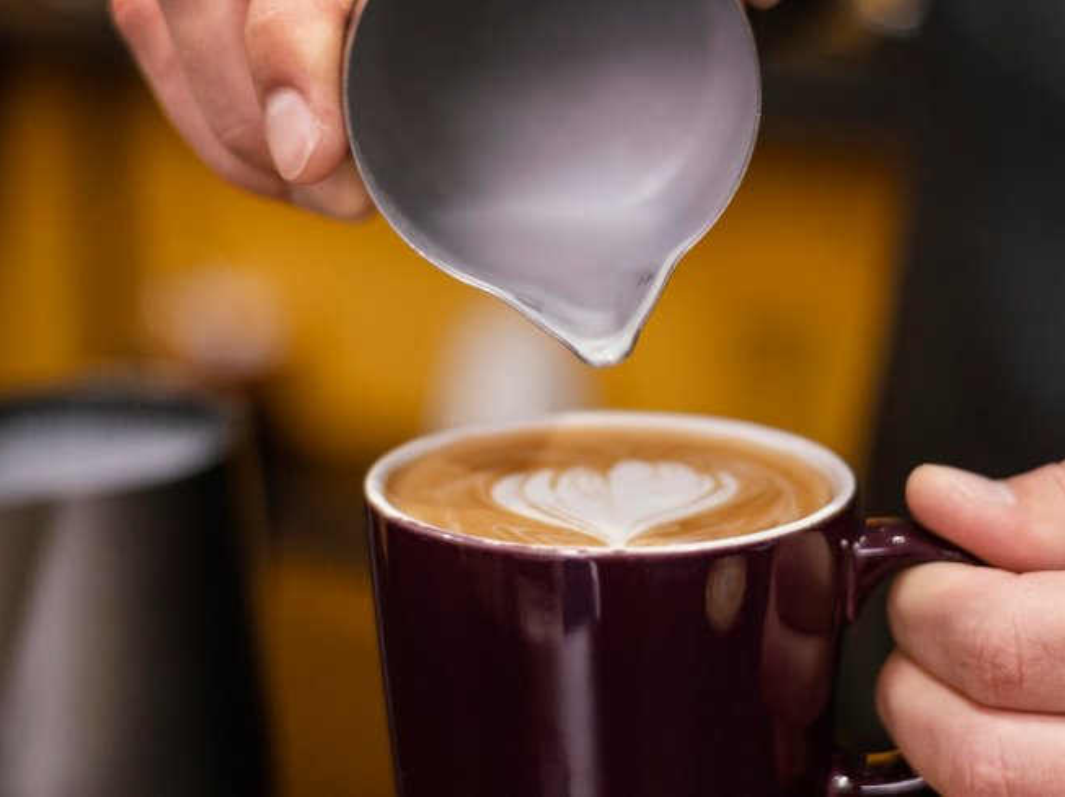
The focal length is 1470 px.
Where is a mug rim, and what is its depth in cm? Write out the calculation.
Position in the image: (618, 419)
Edges: (364, 483), (848, 473)
Apparent span = sqrt((848 - 364)^2 + (483 - 473)^2) = 484 px
Physical span ≈ 8.5 cm
Distance from the camera = focal length * physical span / apparent span = 1470 * 8.5 / 484 = 25.8 cm
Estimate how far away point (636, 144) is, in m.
0.26
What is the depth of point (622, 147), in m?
0.26
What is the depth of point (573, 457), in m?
0.27
